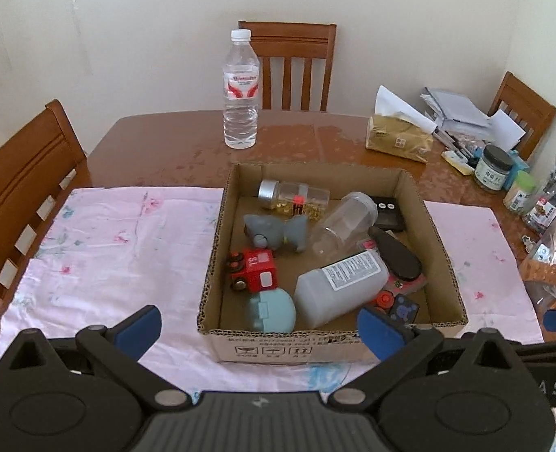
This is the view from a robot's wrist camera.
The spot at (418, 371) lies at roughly 72 mm from the camera.
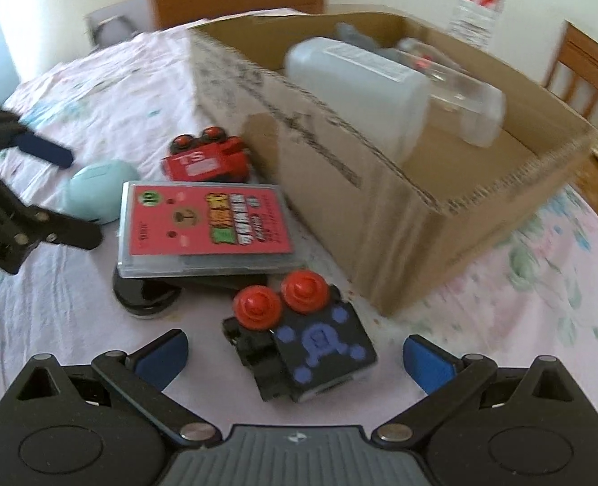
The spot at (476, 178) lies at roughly 215 mm from the camera.
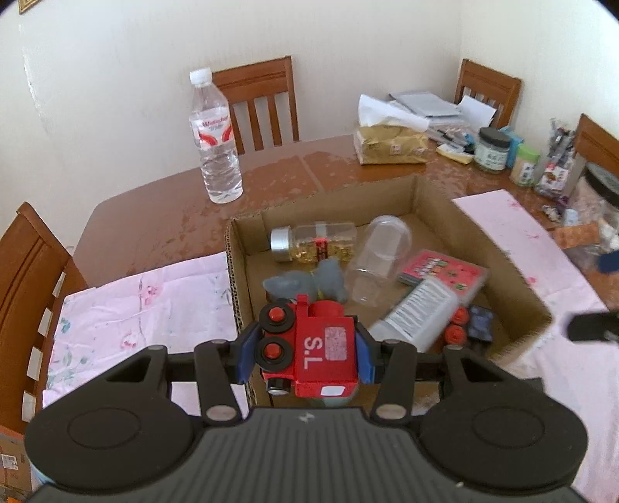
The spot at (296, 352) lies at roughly 127 mm from the camera.
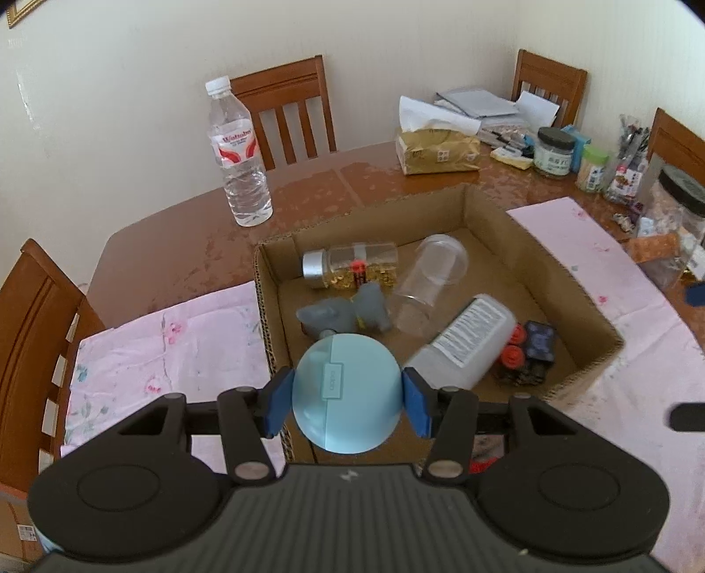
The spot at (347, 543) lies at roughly 41 mm from the camera.
